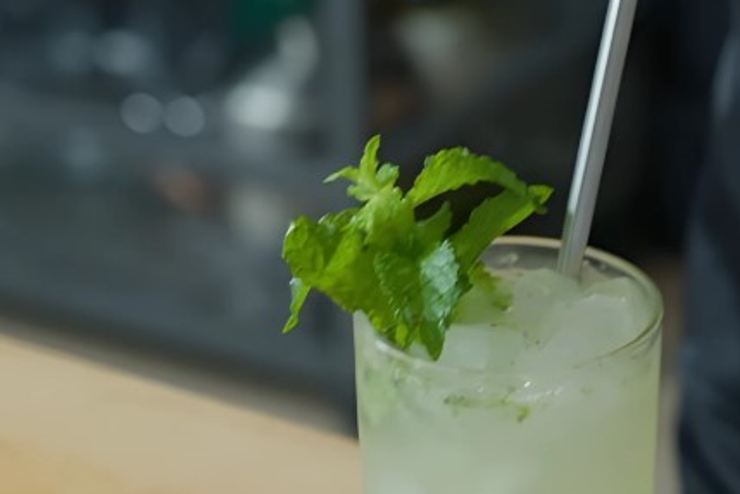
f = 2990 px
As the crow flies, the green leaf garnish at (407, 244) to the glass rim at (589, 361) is 1.9 inches.
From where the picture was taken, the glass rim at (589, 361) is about 26.0 inches away.
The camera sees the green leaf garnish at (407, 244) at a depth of 26.0 inches.
